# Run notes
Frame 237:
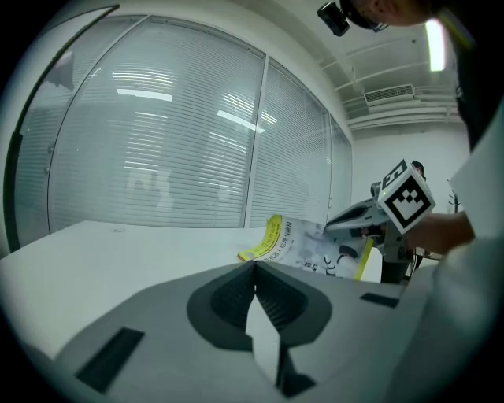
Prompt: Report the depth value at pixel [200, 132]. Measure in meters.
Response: around 0.474 meters

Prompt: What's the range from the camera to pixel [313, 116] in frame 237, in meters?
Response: around 0.887 meters

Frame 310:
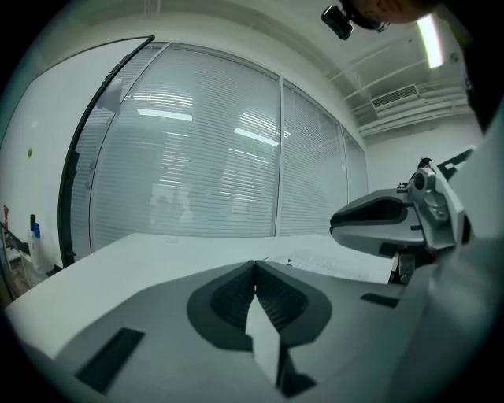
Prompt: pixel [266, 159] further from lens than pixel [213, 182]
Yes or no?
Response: yes

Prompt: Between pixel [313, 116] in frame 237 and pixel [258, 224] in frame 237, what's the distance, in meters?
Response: around 1.075 meters

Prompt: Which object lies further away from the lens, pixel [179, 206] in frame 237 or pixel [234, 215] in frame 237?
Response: pixel [234, 215] in frame 237

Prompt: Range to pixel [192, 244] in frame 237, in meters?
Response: around 0.332 meters

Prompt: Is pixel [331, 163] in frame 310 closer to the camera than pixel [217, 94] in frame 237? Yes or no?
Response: no

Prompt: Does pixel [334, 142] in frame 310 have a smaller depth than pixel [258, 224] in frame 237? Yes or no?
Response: no

